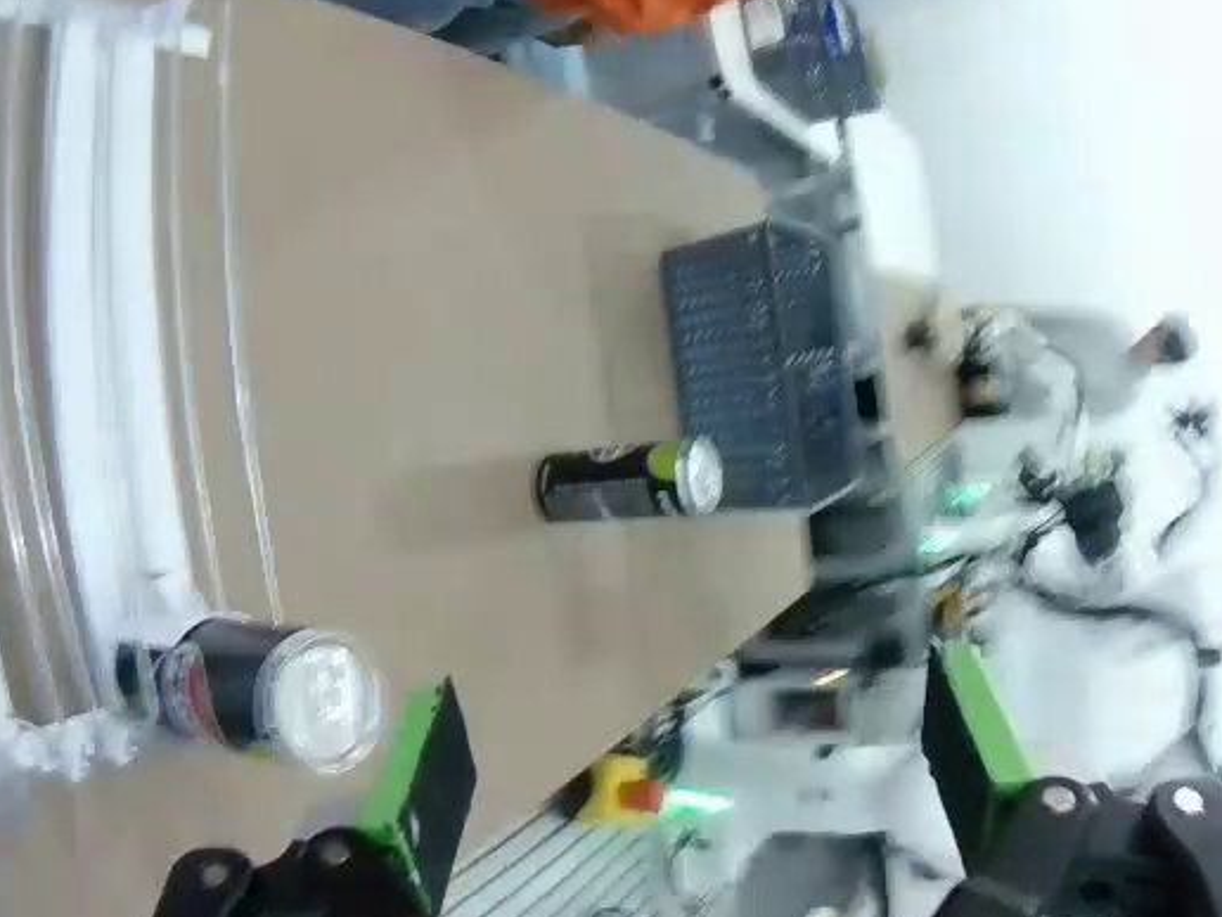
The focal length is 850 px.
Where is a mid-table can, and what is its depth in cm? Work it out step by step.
Pixel: (628, 482)
Edge pixels: (533, 485), (720, 476)
Apparent span = sqrt((720 - 533)**2 + (485 - 476)**2) = 187 px
Actual span ~ 15.0 cm
Distance from the camera = focal length * actual span / apparent span = 850 * 15.0 / 187 = 68.2 cm
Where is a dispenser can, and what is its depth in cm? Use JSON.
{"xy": [252, 690], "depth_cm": 27.8}
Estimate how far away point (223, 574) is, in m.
0.411
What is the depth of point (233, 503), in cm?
42.2
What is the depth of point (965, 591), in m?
2.727
